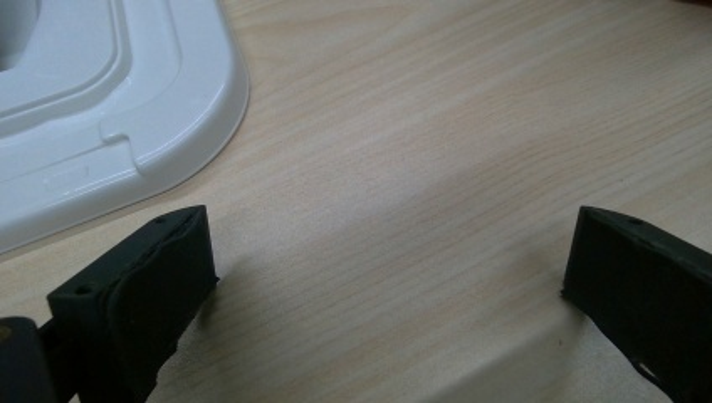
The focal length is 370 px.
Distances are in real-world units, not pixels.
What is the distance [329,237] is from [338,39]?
0.081m

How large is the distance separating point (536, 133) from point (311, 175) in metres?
0.076

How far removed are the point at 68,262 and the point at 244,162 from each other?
0.058 metres

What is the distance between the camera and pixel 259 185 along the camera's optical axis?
0.375ft

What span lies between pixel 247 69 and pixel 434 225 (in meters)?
0.088

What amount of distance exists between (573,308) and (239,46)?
5.63 inches

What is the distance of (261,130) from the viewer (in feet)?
0.404

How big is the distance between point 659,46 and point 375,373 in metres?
0.158

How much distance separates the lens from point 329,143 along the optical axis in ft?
0.395

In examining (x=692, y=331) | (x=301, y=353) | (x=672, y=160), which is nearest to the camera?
(x=692, y=331)

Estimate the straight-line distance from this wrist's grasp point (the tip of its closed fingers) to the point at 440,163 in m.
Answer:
0.027

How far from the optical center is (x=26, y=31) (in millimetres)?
130

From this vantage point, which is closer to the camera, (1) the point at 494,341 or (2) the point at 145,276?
(2) the point at 145,276

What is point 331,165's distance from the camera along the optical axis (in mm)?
117

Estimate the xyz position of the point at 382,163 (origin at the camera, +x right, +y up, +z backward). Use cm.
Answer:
(0.8, 1.2, -11.7)

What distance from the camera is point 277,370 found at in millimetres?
92

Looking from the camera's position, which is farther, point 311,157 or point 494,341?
point 311,157

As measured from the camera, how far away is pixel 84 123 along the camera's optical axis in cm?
11.7

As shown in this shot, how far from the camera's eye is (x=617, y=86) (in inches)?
5.12

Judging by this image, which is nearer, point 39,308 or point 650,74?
point 39,308

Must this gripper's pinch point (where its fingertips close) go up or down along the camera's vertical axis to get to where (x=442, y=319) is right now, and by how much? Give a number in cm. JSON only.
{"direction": "down", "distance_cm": 2.4}

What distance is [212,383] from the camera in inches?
3.58

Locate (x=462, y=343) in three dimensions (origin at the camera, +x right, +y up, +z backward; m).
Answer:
(0.028, -0.037, -0.094)

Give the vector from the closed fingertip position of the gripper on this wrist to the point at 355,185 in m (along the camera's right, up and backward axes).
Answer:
(-0.010, 0.013, 0.000)

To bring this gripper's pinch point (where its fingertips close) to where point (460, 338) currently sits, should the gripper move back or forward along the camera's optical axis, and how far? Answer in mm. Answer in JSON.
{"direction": "back", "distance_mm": 19}

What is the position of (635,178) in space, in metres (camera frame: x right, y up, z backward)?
(0.088, 0.007, -0.114)

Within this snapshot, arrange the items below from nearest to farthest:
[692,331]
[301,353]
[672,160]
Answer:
[692,331] < [301,353] < [672,160]
